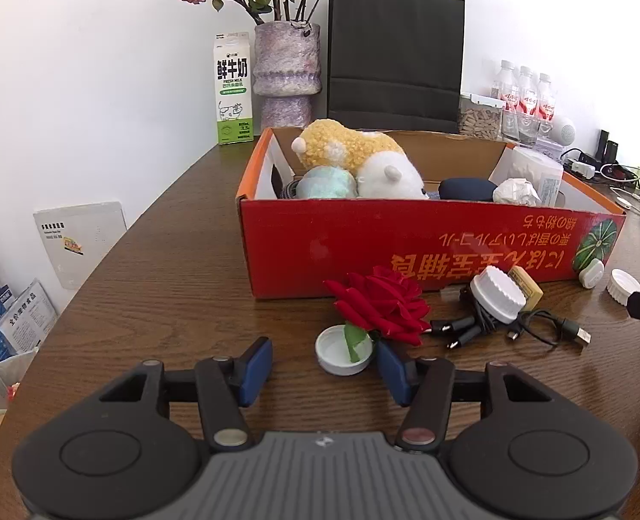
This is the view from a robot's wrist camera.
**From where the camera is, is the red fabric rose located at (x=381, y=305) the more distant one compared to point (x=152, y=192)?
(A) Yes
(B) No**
B

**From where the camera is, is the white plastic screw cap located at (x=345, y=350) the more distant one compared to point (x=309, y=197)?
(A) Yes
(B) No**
B

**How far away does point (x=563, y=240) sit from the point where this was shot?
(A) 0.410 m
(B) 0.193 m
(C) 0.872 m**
B

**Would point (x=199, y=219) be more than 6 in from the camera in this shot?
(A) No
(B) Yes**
B

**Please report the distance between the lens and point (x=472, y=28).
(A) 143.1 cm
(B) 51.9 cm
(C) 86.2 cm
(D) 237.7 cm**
B

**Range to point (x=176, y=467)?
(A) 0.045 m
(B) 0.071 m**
A

